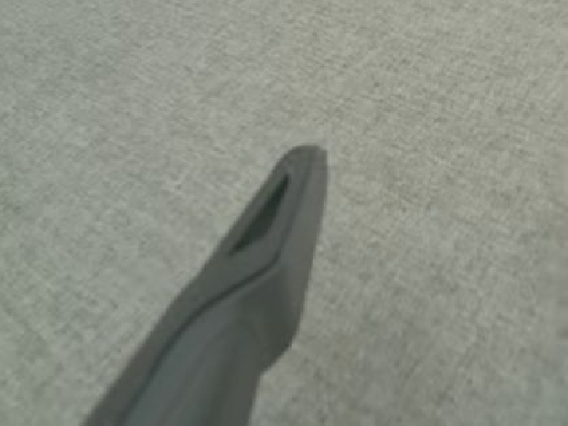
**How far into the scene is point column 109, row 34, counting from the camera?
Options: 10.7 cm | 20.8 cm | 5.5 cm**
20.8 cm

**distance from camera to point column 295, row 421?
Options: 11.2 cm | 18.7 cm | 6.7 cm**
11.2 cm

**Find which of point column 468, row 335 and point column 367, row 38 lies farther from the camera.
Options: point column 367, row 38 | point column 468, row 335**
point column 367, row 38

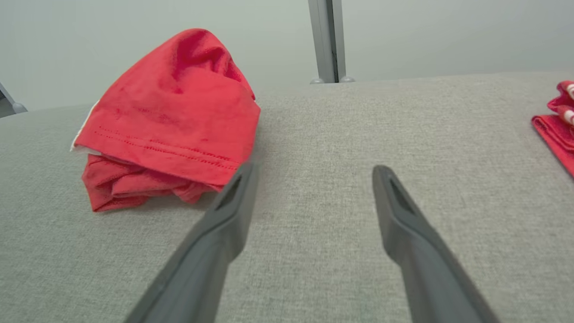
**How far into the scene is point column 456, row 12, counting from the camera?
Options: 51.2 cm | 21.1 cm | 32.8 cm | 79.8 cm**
51.2 cm

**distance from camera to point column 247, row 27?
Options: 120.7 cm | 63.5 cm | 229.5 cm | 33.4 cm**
63.5 cm

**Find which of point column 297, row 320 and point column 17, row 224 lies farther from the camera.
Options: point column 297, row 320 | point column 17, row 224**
point column 17, row 224

